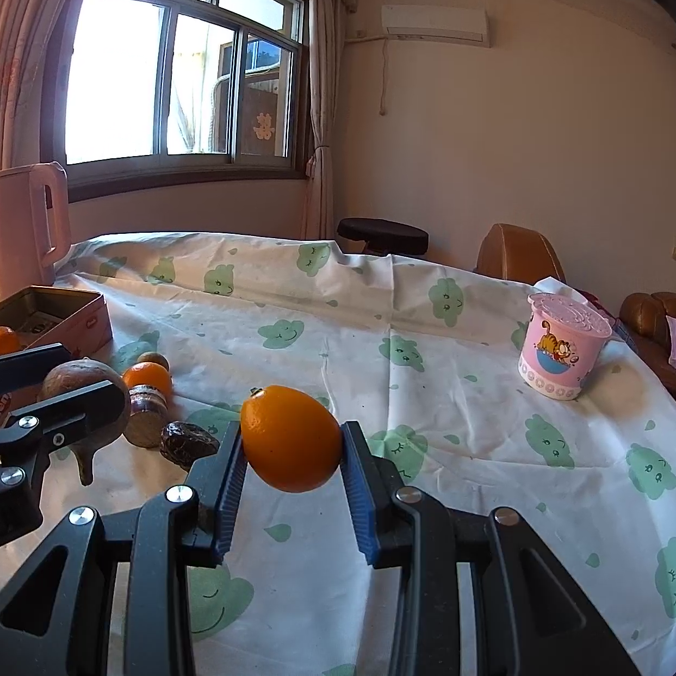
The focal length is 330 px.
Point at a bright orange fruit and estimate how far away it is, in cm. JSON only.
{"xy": [291, 439], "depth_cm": 10.1}
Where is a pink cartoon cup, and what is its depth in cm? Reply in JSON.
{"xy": [565, 335], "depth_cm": 23.3}
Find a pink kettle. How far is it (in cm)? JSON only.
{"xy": [22, 252], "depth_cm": 38.6}
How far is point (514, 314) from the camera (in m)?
0.350
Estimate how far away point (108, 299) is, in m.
0.378
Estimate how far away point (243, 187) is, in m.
1.761
